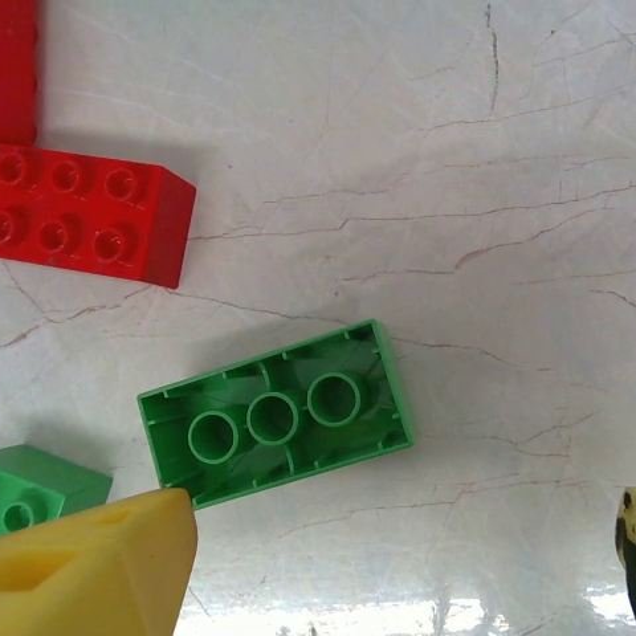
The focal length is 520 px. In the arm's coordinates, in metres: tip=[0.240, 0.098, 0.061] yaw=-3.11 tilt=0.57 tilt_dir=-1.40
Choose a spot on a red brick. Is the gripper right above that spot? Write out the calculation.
Red brick: at (84, 213)
Spot straight below the gripper: (422, 467)
Offset right in the image ≈ -0.087 m
Offset up in the image ≈ 0.070 m
Image right, in the arm's axes = (cos(yaw), sin(yaw)) = (cos(-3.11), sin(-3.11)) = (-1.000, -0.032)
Image up, in the arm's axes = (-sin(yaw), cos(yaw)) = (0.032, -1.000)
Move = offset right × image right + offset up × image up = -0.087 × (-1.000, -0.032) + 0.070 × (0.032, -1.000) = (0.089, -0.067) m
New position = tip + move = (0.240, 0.098) + (0.089, -0.067) = (0.329, 0.031) m
Length of the move = √(0.089² + (-0.067)²) = 0.111 m
Lined up (within 0.02 m)? 0.111 ≥ 0.02, so no
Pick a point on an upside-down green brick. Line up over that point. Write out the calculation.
Upside-down green brick: at (277, 429)
Spot straight below the gripper: (422, 467)
Offset right in the image ≈ -0.036 m
Offset up in the image ≈ 0.012 m
Image right, in the arm's axes = (cos(yaw), sin(yaw)) = (cos(-3.11), sin(-3.11)) = (-1.000, -0.032)
Image up, in the arm's axes = (-sin(yaw), cos(yaw)) = (0.032, -1.000)
Move = offset right × image right + offset up × image up = -0.036 × (-1.000, -0.032) + 0.012 × (0.032, -1.000) = (0.036, -0.011) m
New position = tip + move = (0.240, 0.098) + (0.036, -0.011) = (0.276, 0.087) m
Length of the move = √(0.036² + (-0.011)²) = 0.038 m
Lined up already (within 0.02 m)? 0.038 ≥ 0.02, so no
